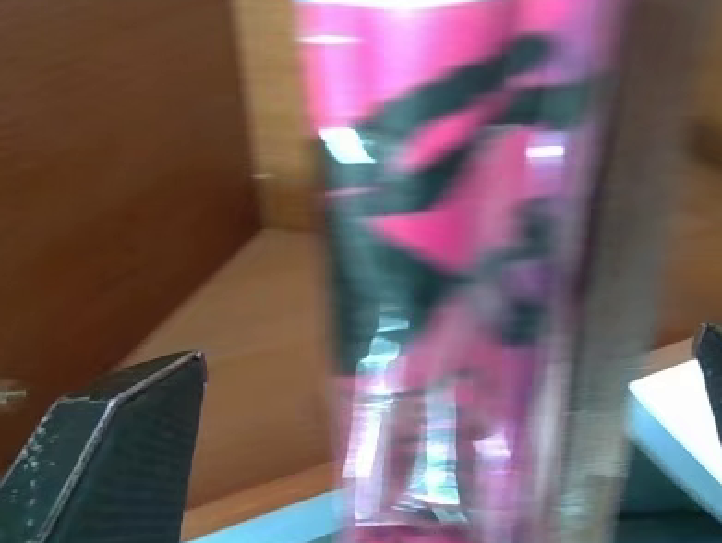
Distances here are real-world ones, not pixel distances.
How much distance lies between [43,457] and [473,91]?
5.3 centimetres

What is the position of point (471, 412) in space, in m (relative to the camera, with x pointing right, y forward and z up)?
(0.012, 0.079, -0.016)

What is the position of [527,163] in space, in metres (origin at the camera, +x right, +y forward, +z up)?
(0.017, 0.073, 0.011)

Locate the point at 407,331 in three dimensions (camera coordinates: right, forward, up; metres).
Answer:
(0.005, 0.076, -0.006)

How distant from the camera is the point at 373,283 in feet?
0.249

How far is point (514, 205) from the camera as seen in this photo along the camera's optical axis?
74mm

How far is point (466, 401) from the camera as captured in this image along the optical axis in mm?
78

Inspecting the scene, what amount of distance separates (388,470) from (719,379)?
0.050 metres

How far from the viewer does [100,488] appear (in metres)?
0.069

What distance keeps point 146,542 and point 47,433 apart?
0.017 metres

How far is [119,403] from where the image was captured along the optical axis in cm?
7.6

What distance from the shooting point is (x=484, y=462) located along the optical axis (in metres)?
0.081

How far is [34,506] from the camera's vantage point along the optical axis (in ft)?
0.207

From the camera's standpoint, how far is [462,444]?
0.080 metres

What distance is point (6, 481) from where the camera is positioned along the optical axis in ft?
0.218
